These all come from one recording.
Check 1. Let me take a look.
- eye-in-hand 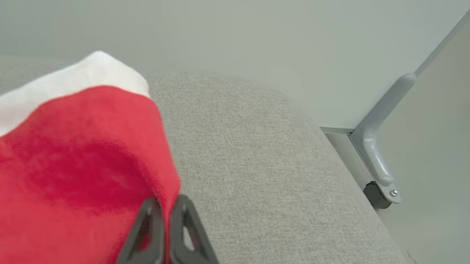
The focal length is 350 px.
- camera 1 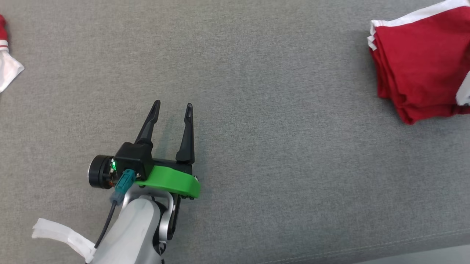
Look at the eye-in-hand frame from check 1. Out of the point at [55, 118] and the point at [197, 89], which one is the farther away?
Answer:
The point at [197, 89].
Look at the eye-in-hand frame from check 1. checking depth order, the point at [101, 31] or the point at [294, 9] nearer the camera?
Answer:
The point at [101, 31].
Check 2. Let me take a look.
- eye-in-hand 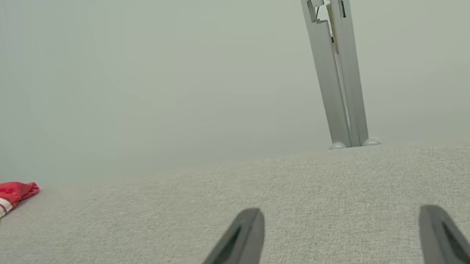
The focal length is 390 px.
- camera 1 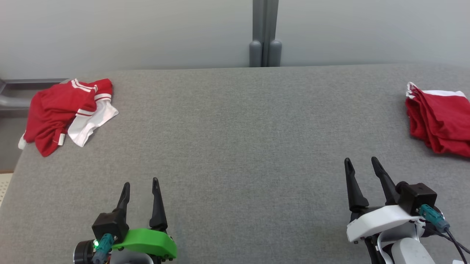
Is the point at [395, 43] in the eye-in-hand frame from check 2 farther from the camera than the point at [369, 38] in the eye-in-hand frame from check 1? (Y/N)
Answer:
N.
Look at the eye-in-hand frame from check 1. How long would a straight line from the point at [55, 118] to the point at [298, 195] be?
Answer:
~190 mm.
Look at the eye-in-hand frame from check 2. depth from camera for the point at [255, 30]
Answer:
~726 mm.
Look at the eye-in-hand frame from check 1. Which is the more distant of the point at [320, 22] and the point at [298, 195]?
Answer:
The point at [320, 22].
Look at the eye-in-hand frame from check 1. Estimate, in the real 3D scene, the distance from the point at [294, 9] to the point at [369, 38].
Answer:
~186 mm.
